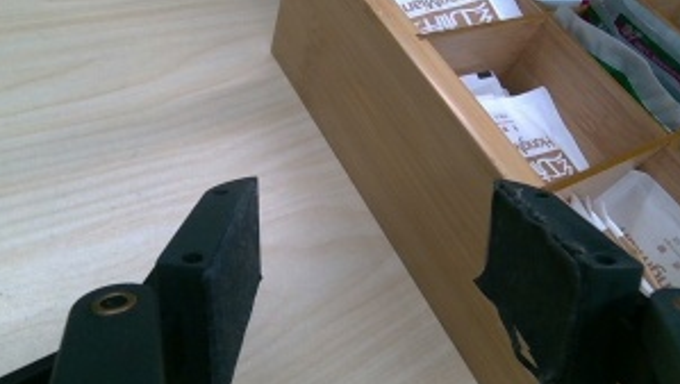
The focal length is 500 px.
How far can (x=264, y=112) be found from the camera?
0.777ft

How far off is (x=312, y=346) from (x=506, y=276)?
102 mm

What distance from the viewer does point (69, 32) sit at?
0.768ft

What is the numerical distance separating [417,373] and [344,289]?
0.041 meters

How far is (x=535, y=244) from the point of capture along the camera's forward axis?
86 millimetres

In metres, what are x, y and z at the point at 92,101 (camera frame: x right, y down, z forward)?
(-0.109, -0.040, 0.216)

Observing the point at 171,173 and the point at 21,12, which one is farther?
the point at 21,12

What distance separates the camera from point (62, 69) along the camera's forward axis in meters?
0.221

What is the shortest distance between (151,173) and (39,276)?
2.22 inches

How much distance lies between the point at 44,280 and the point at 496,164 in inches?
6.15

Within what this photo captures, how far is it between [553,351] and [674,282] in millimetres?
140

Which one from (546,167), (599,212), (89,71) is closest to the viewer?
(599,212)

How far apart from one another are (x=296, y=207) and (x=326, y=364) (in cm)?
6.6

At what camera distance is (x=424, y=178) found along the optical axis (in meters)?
0.181

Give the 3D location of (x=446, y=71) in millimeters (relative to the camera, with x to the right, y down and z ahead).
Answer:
(36, -41, 167)

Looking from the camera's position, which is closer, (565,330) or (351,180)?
(565,330)

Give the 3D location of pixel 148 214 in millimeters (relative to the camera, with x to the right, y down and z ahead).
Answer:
(-75, 9, 192)

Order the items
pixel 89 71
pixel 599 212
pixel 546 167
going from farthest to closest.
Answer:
pixel 89 71, pixel 546 167, pixel 599 212

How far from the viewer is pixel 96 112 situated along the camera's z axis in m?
0.213

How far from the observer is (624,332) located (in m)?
0.073

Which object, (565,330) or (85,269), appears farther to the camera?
(85,269)

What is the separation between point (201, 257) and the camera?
2.88 inches

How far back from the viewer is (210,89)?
0.774ft
